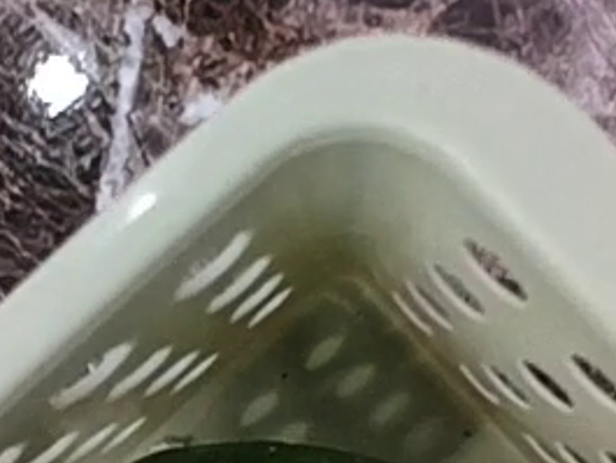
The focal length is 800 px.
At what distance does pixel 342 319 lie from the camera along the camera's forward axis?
0.137 m

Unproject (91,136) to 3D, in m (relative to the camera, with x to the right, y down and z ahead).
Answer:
(-0.040, -0.018, 0.144)

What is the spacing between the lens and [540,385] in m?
0.086

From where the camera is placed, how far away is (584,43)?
0.473ft

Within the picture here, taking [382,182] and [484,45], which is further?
[484,45]

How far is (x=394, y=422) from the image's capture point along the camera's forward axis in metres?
0.134

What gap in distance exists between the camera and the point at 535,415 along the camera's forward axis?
0.099 metres

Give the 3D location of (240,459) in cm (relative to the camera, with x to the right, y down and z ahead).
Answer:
(-0.8, 2.6, 8.9)

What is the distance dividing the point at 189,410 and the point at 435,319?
0.052m

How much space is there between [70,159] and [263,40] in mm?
42

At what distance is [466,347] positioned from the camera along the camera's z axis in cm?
10.4

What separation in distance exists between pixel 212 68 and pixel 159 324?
0.269 ft

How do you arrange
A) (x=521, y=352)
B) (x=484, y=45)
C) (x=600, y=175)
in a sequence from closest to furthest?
(x=600, y=175) < (x=521, y=352) < (x=484, y=45)

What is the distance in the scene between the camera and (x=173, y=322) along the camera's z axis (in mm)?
76

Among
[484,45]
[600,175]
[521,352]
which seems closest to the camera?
[600,175]

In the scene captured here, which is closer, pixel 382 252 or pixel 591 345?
pixel 591 345

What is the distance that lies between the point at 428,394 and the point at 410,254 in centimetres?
5.4

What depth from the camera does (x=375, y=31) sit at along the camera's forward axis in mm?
145

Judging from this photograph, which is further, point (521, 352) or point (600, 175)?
point (521, 352)

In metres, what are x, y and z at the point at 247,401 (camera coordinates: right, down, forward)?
(-0.010, 0.029, 0.136)

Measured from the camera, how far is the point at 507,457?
0.132 meters

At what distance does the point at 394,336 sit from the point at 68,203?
6.4cm

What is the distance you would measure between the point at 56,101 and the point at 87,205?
0.071 ft
